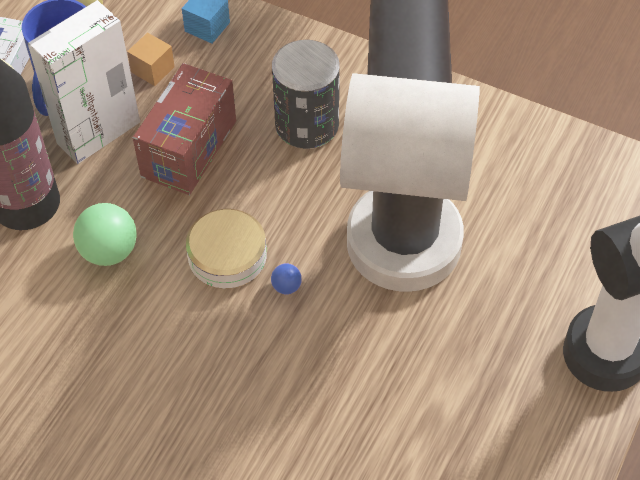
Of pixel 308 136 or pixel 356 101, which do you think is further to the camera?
pixel 308 136

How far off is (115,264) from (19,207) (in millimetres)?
119

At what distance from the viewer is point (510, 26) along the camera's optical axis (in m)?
2.381

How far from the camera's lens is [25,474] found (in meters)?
1.227

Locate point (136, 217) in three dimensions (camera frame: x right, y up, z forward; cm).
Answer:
(-20.3, 2.5, 139.5)

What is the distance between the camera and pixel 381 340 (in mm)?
1307

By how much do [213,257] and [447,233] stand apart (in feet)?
0.817

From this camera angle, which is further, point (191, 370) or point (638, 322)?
point (191, 370)

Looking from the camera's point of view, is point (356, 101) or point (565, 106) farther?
point (565, 106)

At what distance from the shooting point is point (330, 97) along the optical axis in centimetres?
138.3

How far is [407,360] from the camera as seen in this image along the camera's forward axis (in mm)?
1294

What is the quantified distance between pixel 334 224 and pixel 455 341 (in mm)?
193

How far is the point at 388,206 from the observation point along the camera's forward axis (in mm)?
1263

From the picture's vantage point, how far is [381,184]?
1.010m

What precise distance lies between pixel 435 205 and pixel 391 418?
218mm

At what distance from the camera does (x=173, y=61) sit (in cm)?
150.7

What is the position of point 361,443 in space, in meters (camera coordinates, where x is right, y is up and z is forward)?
(0.041, -0.201, 1.243)
